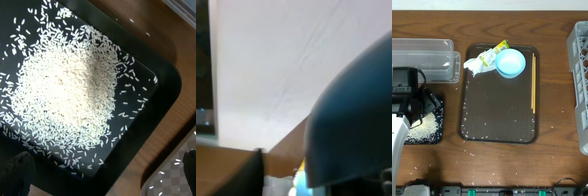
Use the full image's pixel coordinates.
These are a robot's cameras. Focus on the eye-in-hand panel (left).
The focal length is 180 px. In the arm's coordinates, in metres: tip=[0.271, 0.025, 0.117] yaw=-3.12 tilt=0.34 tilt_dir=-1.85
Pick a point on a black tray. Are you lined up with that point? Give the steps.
Black tray: pixel (166, 81)
Where the gripper would land: (96, 112)
Gap right in the image ≈ 0.083 m
Gap up in the image ≈ 0.039 m
Image right, in the arm's axes = (cos(yaw), sin(yaw)) = (cos(-3.12), sin(-3.12)) = (-1.000, -0.022)
Image up, in the arm's axes = (-sin(yaw), cos(yaw)) = (0.022, -1.000)
Move = gap right * image right + gap up * image up = 0.083 * (-1.000, -0.022) + 0.039 * (0.022, -1.000) = (-0.082, -0.041) m
Target = tip + move = (0.271, 0.025) + (-0.082, -0.041) = (0.189, -0.016) m
Distance to move = sqrt((-0.082)^2 + (-0.041)^2) = 0.092 m
Lined up (within 0.02 m)? 0.092 >= 0.02, so no
